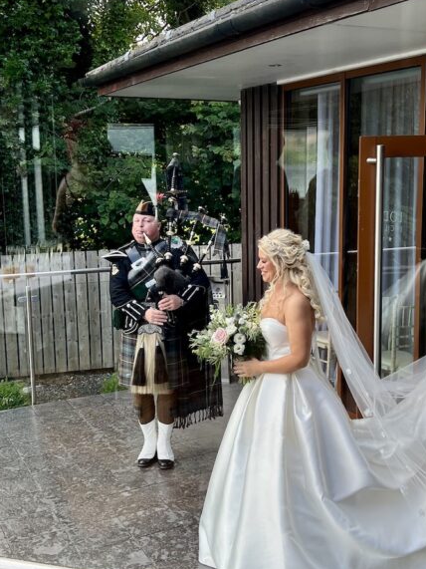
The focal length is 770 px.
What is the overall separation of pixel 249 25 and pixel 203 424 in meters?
2.96

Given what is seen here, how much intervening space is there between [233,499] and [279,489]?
32 cm

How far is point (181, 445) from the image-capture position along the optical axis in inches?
212

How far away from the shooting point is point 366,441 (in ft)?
11.9

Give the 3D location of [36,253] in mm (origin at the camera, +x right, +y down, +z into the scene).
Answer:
(-2255, -394, 10002)

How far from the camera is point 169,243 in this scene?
4997mm

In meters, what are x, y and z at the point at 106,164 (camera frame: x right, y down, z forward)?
(-1.44, -1.62, 10.53)

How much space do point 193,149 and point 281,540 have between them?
803 centimetres

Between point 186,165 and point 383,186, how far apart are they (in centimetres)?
679

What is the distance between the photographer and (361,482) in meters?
3.32

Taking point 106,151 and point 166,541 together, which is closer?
point 166,541

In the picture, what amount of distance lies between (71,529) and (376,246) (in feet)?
7.27

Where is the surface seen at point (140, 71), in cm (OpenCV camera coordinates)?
(-59, -177, 644)

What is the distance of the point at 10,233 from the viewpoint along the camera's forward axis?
9.84 metres

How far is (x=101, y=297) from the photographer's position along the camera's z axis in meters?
7.83

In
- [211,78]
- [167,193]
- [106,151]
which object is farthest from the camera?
[106,151]

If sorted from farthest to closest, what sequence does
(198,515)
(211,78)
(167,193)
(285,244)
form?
1. (211,78)
2. (167,193)
3. (198,515)
4. (285,244)

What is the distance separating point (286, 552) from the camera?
3.17m

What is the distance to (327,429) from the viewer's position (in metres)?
3.40

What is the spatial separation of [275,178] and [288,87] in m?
0.83

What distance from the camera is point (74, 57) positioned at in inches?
423

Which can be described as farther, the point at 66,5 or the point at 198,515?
the point at 66,5
